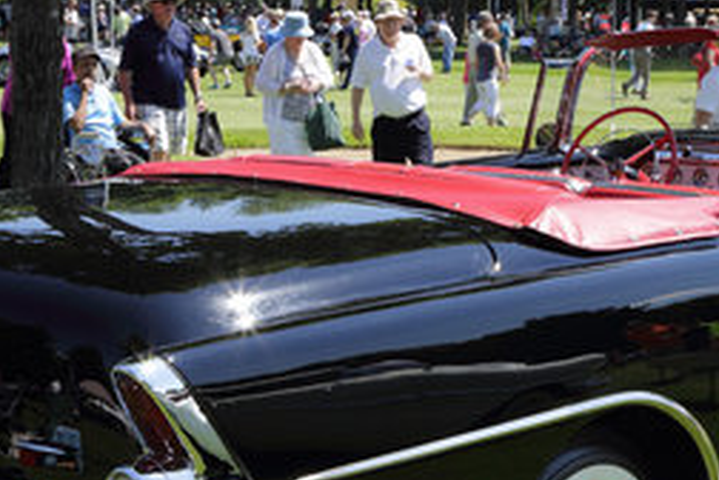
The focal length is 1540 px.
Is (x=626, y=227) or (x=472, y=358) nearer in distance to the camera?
(x=472, y=358)

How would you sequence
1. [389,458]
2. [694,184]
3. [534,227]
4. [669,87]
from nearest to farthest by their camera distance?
[389,458]
[534,227]
[694,184]
[669,87]

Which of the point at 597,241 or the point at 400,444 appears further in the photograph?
the point at 597,241

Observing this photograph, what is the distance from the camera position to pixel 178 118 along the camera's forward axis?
11870mm

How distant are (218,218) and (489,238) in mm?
630

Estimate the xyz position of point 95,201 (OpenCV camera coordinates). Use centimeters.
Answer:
(-66, -10, 390)

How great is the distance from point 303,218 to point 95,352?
35.0 inches

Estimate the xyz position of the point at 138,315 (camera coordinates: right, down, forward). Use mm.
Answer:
(-404, 139, 2844)

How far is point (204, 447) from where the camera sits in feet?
8.84

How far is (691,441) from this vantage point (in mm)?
3619

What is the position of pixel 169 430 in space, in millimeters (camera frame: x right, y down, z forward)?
(-332, 333, 2708)

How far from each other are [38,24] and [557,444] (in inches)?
243

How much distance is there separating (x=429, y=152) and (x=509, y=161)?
4.43m

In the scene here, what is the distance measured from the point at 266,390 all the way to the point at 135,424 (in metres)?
0.24

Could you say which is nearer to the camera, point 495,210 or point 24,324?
point 24,324

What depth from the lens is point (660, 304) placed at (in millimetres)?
3493

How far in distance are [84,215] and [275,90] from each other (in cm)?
740

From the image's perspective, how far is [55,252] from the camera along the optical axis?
323 cm

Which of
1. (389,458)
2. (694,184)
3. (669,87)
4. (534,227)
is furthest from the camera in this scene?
(669,87)

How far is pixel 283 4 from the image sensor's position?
58458 millimetres

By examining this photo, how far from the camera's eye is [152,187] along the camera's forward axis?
4184 millimetres

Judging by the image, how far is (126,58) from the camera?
1155 centimetres

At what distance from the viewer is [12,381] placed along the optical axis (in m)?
2.97
